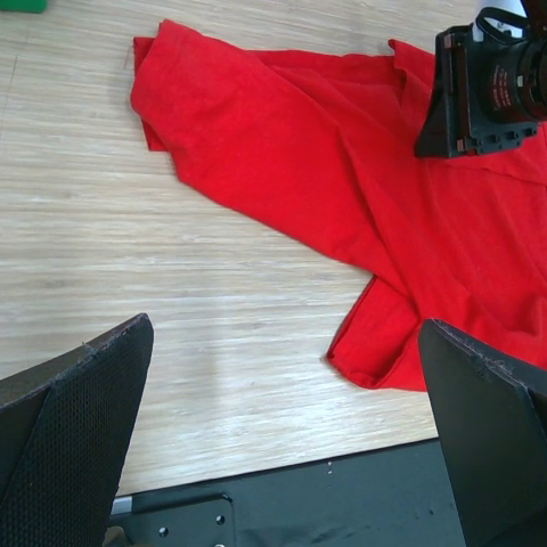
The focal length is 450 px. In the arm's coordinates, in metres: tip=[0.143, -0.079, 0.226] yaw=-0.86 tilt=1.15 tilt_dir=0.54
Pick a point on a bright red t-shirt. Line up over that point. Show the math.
Bright red t-shirt: pixel (501, 245)
Spot straight below the gripper: (195, 362)
Error right in the image ≈ 0.316 m
Error up in the image ≈ 0.126 m
Image right, in the arm's axes = (cos(yaw), sin(yaw)) = (cos(-0.86), sin(-0.86)) = (0.652, -0.758)
Image up, in the arm's axes = (-sin(yaw), cos(yaw)) = (0.758, 0.652)
Move = error right * image right + error up * image up = 0.316 * (0.652, -0.758) + 0.126 * (0.758, 0.652) = (0.302, -0.157) m
New position = tip + move = (0.143, -0.079) + (0.302, -0.157) = (0.445, -0.236) m
Distance to move = sqrt(0.302^2 + (-0.157)^2) = 0.340 m
Lined up to begin with (within 0.02 m)? 0.340 >= 0.02, so no
